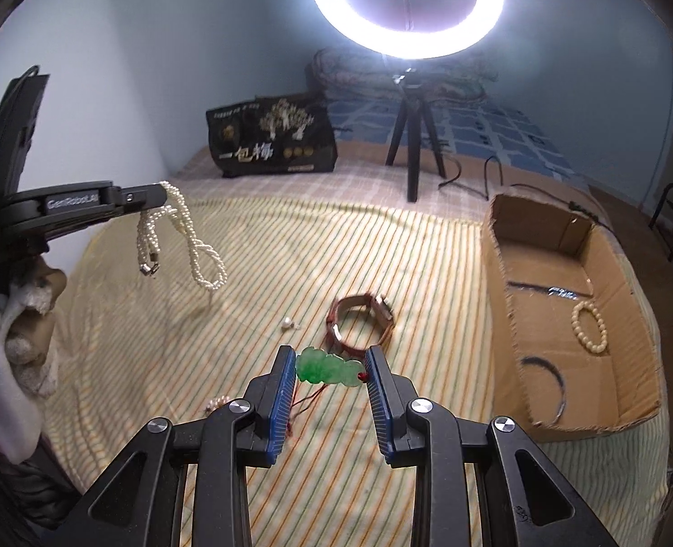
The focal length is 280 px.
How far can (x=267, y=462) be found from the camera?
0.061 metres

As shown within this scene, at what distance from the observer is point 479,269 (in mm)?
283

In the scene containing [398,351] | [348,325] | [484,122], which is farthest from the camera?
[484,122]

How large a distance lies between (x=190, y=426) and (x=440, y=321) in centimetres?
22.6

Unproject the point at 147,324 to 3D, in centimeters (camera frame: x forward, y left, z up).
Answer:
(26.5, 21.9, -5.8)

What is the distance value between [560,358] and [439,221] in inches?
8.95

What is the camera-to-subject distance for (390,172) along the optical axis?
1.507ft

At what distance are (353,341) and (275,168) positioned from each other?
368 mm

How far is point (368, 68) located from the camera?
34.96 inches

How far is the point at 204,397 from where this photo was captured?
208 mm

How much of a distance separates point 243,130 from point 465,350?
0.484m

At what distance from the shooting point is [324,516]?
0.454ft

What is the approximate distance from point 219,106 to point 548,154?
979mm

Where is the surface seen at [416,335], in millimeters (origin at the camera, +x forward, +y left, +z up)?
(235, -71, -55)

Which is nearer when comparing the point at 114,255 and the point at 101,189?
the point at 101,189

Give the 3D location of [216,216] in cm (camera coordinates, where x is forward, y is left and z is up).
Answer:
(39.9, 18.6, 8.9)

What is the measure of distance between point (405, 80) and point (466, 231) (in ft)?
0.770

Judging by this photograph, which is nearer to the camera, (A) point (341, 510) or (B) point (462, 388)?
(A) point (341, 510)

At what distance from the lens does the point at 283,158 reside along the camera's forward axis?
463 millimetres

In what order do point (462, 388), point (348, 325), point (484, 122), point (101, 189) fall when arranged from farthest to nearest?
1. point (484, 122)
2. point (348, 325)
3. point (462, 388)
4. point (101, 189)

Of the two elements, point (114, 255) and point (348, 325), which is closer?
point (348, 325)

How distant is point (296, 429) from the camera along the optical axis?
0.187m

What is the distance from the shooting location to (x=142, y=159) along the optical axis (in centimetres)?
46.8
